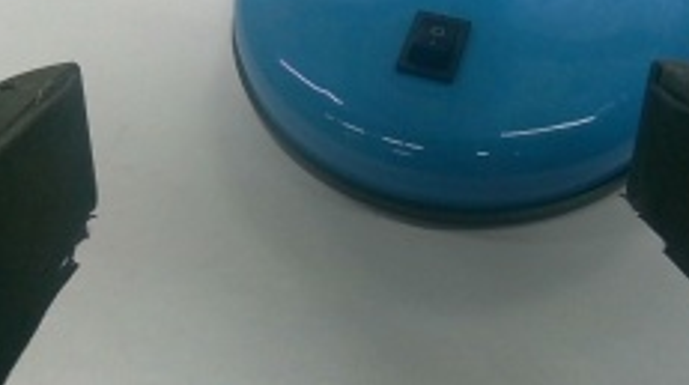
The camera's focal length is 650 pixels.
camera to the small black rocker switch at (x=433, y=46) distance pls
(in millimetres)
171 millimetres.
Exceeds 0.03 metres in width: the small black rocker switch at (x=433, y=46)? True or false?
False.
